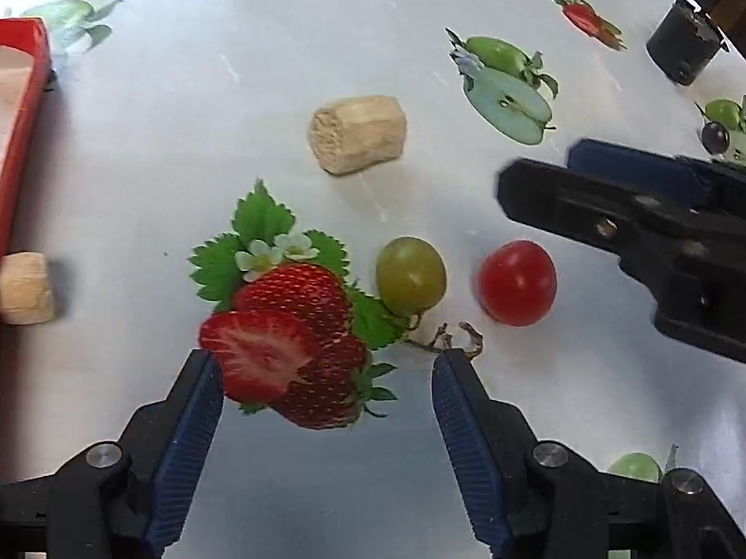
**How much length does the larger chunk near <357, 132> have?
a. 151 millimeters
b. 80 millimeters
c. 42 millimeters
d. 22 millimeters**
c

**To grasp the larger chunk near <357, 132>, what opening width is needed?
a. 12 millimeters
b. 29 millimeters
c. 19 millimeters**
b

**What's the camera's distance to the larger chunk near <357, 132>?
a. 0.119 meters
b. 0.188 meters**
b

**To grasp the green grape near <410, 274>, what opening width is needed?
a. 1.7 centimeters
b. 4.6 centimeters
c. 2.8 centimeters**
c

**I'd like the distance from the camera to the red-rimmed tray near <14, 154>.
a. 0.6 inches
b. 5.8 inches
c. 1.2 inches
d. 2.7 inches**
b

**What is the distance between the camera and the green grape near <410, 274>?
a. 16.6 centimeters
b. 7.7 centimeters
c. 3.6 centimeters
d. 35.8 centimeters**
a

